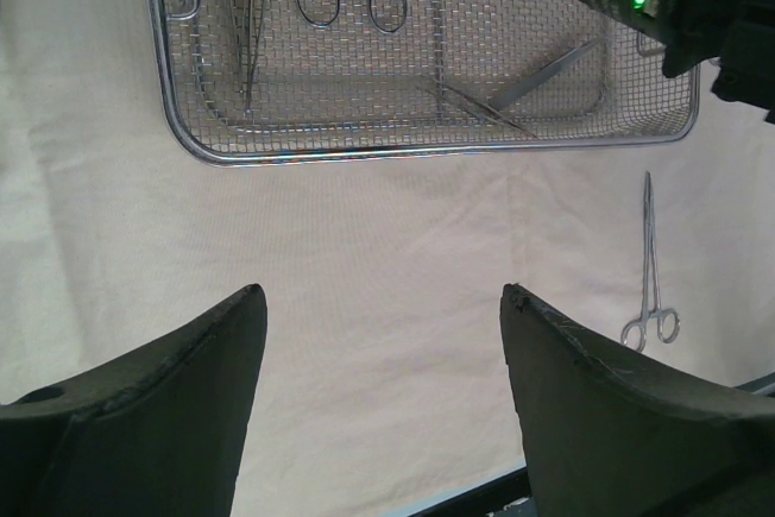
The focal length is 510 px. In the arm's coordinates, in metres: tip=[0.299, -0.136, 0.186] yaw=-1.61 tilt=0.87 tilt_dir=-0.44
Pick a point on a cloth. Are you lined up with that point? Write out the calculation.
Cloth: at (54, 258)
Spot straight below the gripper: (264, 239)
Gap right in the image ~ -0.109 m
Gap up in the image ~ -0.004 m
Image right, in the arm's axes = (cos(yaw), sin(yaw)) = (cos(-1.61), sin(-1.61)) = (-0.039, -0.999)
Image up, in the arm's axes = (-sin(yaw), cos(yaw)) = (0.999, -0.039)
Move = gap right * image right + gap up * image up = -0.109 * (-0.039, -0.999) + (-0.004) * (0.999, -0.039) = (0.000, 0.109) m
New position = tip + move = (0.299, -0.136) + (0.000, 0.109) = (0.299, -0.027) m
Distance to move = sqrt(0.000**2 + 0.109**2) = 0.109 m
Lined up (within 0.02 m)? 0.109 >= 0.02, so no
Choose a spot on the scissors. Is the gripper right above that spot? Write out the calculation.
Scissors: at (656, 314)
Spot straight below the gripper: (264, 239)
Gap right in the image ~ 0.351 m
Gap up in the image ~ -0.088 m
Image right, in the arm's axes = (cos(yaw), sin(yaw)) = (cos(-1.61), sin(-1.61)) = (-0.039, -0.999)
Image up, in the arm's axes = (-sin(yaw), cos(yaw)) = (0.999, -0.039)
Move = gap right * image right + gap up * image up = 0.351 * (-0.039, -0.999) + (-0.088) * (0.999, -0.039) = (-0.102, -0.347) m
New position = tip + move = (0.299, -0.136) + (-0.102, -0.347) = (0.197, -0.483) m
Distance to move = sqrt((-0.102)**2 + (-0.347)**2) = 0.362 m
Lined up (within 0.02 m)? 0.362 >= 0.02, so no
